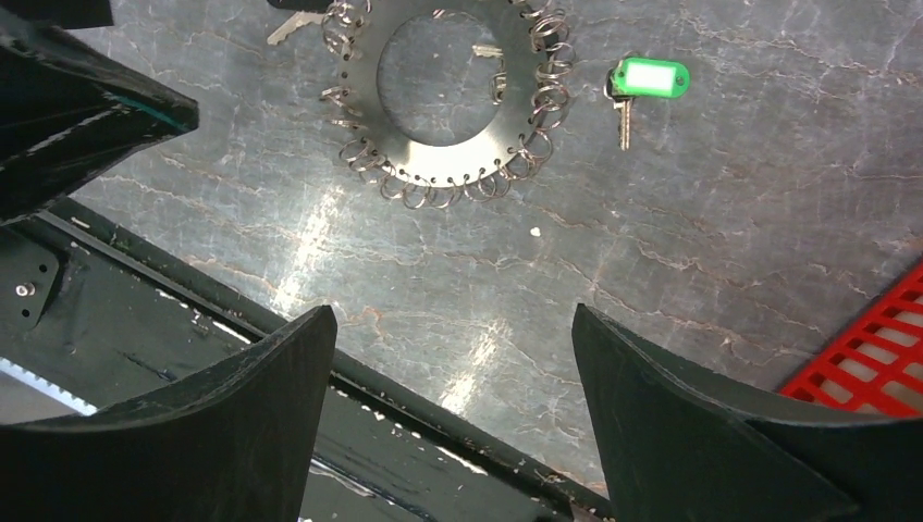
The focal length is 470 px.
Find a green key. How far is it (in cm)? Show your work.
Location: (645, 76)
Edges: (611, 76), (689, 78)
Size in pixels = sqrt((689 - 611)^2 + (78 - 76)^2) = 78 px
Actual size: about 5.1 cm
Distance = focal length * actual size / size in pixels = 470 * 5.1 / 78 = 30.7 cm
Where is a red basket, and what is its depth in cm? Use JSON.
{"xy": [863, 377], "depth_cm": 28.4}
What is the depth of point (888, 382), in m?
0.26
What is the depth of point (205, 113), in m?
0.33
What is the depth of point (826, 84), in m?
0.30
